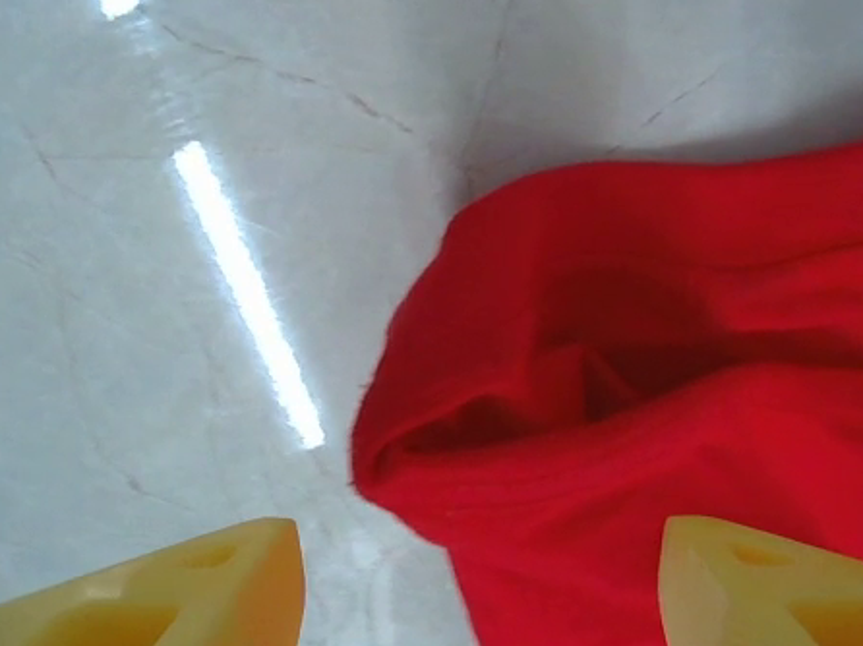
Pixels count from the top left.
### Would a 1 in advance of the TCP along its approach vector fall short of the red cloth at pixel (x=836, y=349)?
yep

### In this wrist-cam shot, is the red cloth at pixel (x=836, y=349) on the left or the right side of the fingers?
right

